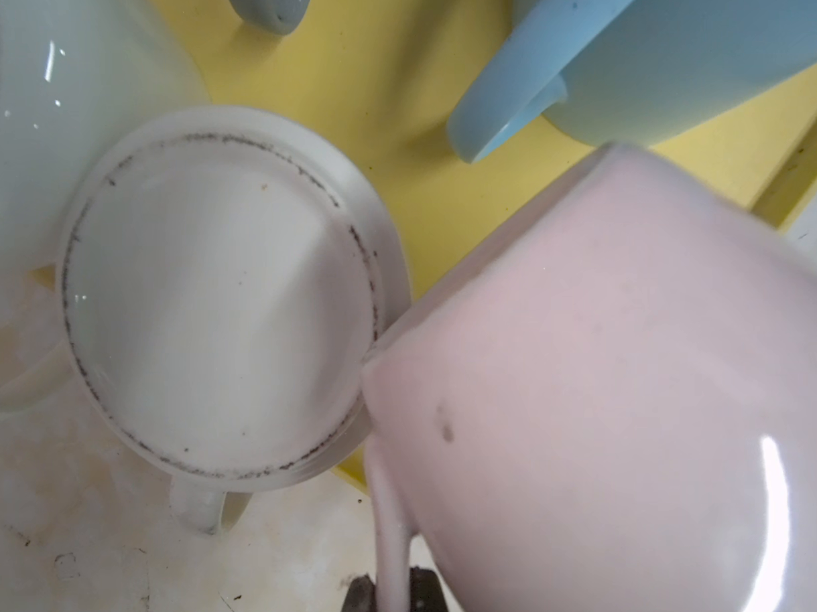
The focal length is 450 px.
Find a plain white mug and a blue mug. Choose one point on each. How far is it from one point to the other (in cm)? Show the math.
Plain white mug: pixel (223, 300), depth ≈ 9.8 cm
Blue mug: pixel (710, 43), depth ≈ 9.4 cm
Gap across the image ≈ 11.5 cm
Depth gap = 9.8 − 9.4 = 0.4 cm
Total distance = √(gap across the image² + depth gap²) = √(11.5² + 0.4²) = 11.5 cm
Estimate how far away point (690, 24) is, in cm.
9.2
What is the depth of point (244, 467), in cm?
10.5
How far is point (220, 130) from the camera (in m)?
0.092
